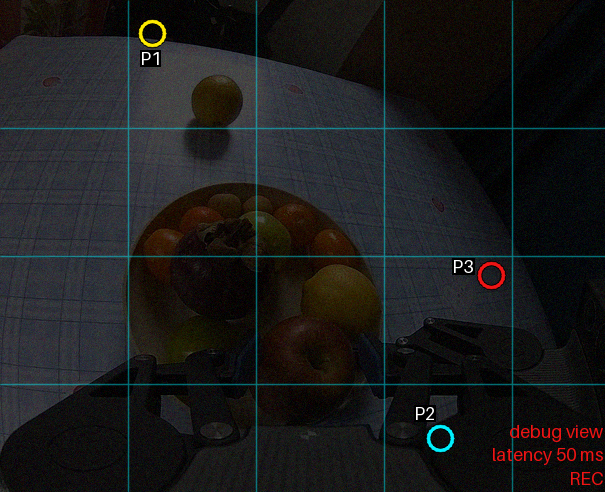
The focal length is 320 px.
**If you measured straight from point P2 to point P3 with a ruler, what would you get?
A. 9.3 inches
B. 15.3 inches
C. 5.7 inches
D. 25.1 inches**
B

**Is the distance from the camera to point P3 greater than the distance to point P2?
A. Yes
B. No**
A

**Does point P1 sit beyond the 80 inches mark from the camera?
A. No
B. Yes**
A

